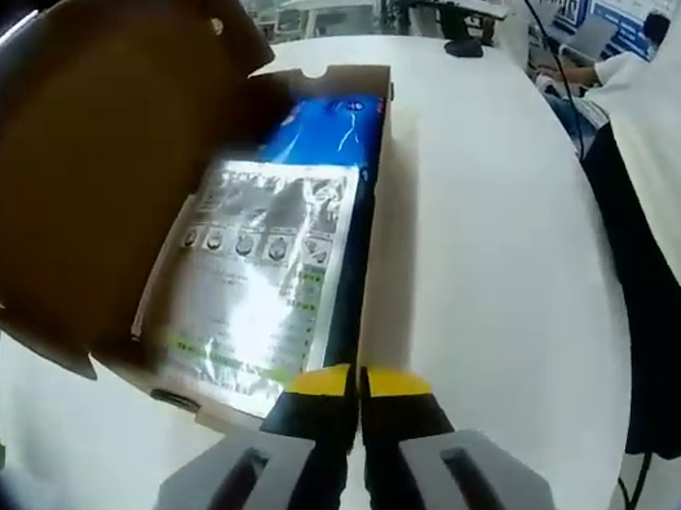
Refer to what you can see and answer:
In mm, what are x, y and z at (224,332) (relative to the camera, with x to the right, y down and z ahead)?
(-61, 41, 131)

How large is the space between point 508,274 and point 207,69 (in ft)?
1.016

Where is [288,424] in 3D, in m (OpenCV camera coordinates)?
(-0.016, 0.052, 0.071)

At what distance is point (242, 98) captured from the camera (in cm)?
23.0

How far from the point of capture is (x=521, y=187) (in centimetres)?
23.4

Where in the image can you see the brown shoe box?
[368,211]

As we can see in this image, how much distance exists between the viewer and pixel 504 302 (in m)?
0.182

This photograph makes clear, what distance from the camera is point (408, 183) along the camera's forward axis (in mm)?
251

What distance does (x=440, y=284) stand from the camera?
0.198m

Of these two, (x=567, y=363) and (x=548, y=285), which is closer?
(x=567, y=363)

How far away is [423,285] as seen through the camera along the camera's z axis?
0.199m

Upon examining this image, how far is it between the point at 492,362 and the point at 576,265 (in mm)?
132

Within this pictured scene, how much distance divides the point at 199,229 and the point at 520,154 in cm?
33.8

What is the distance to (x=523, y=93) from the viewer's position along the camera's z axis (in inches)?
13.23

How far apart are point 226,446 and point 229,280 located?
10.2cm

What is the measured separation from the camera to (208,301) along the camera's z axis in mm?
140

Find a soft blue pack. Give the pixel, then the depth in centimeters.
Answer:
(330, 127), 20.7 centimeters

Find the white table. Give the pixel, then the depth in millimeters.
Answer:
(491, 256), 203 millimeters

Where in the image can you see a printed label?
(259,275)

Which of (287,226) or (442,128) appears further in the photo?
(442,128)

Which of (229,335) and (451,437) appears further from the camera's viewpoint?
(229,335)
